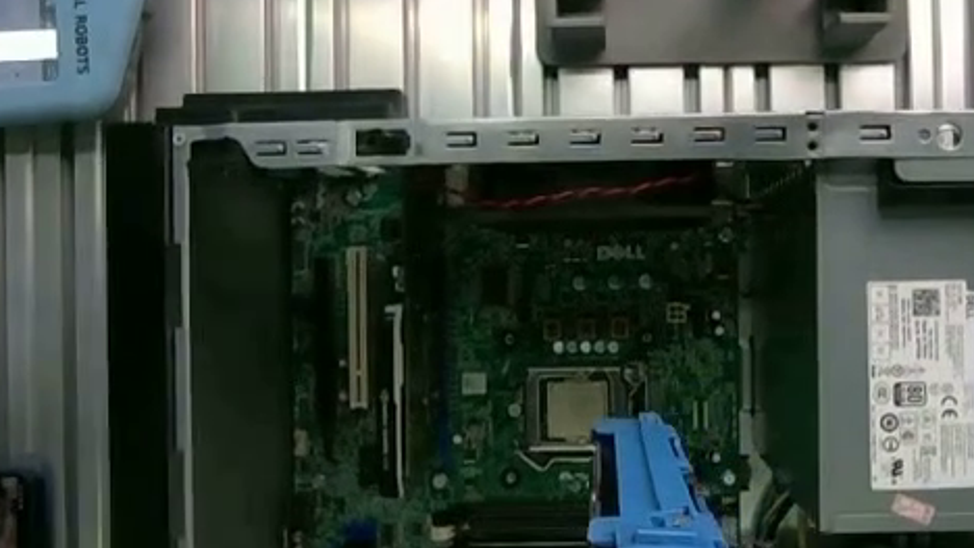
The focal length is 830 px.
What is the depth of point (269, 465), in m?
0.41
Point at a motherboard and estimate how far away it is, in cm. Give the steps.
Pixel: (442, 488)
Endpoints: (295, 406), (740, 409)
Span in the image = √((740 - 295)² + (409 - 406)²) = 445 px
Actual span ≈ 24.3 cm
Depth = focal length × actual span / span in the image = 830 × 24.3 / 445 = 45.3 cm
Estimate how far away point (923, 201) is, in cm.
30.6
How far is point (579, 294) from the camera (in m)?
0.45
